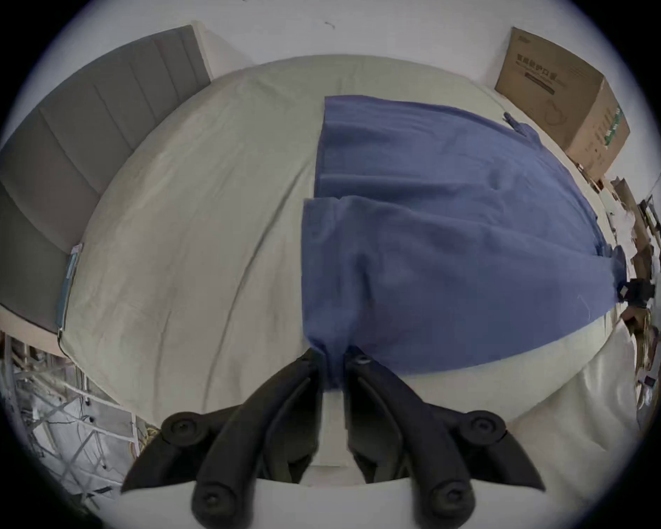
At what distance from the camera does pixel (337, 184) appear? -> 16.3 centimetres
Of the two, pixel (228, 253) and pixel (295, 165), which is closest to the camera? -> pixel (228, 253)
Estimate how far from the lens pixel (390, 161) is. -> 17.8 centimetres
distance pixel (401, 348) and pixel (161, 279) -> 20.2 centimetres
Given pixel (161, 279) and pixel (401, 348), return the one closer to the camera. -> pixel (401, 348)
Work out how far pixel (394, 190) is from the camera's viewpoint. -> 16.0 centimetres
